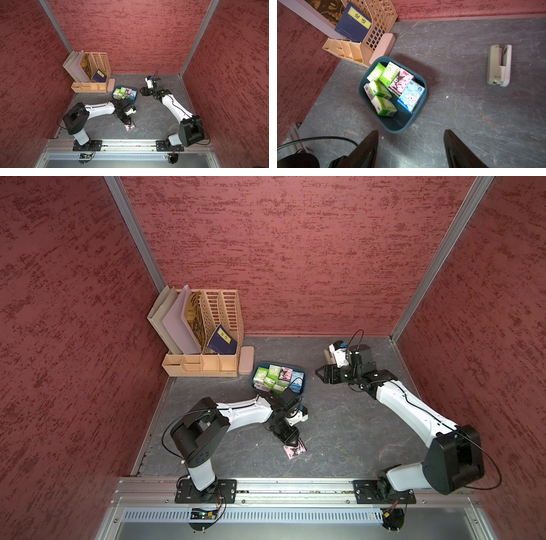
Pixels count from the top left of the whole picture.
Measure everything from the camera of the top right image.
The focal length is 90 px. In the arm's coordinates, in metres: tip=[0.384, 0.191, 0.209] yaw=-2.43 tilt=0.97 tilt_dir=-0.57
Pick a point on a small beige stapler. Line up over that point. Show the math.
Small beige stapler: pixel (498, 65)
Where the gripper would land: (438, 133)
Offset right in the picture ≈ 0.166 m
Offset up in the picture ≈ 0.141 m
Picture right, in the arm's axes = (cos(yaw), sin(yaw)) = (cos(-2.43), sin(-2.43)) = (-0.757, -0.653)
Picture up, in the arm's axes = (-sin(yaw), cos(yaw)) = (0.653, -0.757)
Move = offset right * picture right + offset up * picture up = 0.166 * (-0.757, -0.653) + 0.141 * (0.653, -0.757) = (-0.034, -0.215) m
New position = tip + move = (0.384, 0.191) + (-0.034, -0.215) = (0.350, -0.024) m
Distance to move = sqrt((-0.034)^2 + (-0.215)^2) = 0.218 m
Lined up before the move (within 0.02 m)? 0.218 >= 0.02, so no
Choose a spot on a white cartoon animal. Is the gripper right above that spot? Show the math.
White cartoon animal: pixel (411, 97)
Where the gripper would land: (438, 133)
Offset right in the picture ≈ -0.051 m
Offset up in the picture ≈ 0.081 m
Picture right, in the arm's axes = (cos(yaw), sin(yaw)) = (cos(-2.43), sin(-2.43)) = (-0.757, -0.653)
Picture up, in the arm's axes = (-sin(yaw), cos(yaw)) = (0.653, -0.757)
Move = offset right * picture right + offset up * picture up = -0.051 * (-0.757, -0.653) + 0.081 * (0.653, -0.757) = (0.091, -0.028) m
New position = tip + move = (0.384, 0.191) + (0.091, -0.028) = (0.475, 0.163) m
Distance to move = sqrt(0.091^2 + (-0.028)^2) = 0.095 m
Lined up (within 0.02 m)? 0.095 >= 0.02, so no
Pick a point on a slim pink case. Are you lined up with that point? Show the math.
Slim pink case: pixel (383, 46)
Where the gripper would land: (438, 133)
Offset right in the picture ≈ -0.198 m
Offset up in the picture ≈ 0.328 m
Picture right, in the arm's axes = (cos(yaw), sin(yaw)) = (cos(-2.43), sin(-2.43)) = (-0.757, -0.653)
Picture up, in the arm's axes = (-sin(yaw), cos(yaw)) = (0.653, -0.757)
Move = offset right * picture right + offset up * picture up = -0.198 * (-0.757, -0.653) + 0.328 * (0.653, -0.757) = (0.364, -0.119) m
New position = tip + move = (0.384, 0.191) + (0.364, -0.119) = (0.748, 0.072) m
Distance to move = sqrt(0.364^2 + (-0.119)^2) = 0.383 m
Lined up (within 0.02 m)? 0.383 >= 0.02, so no
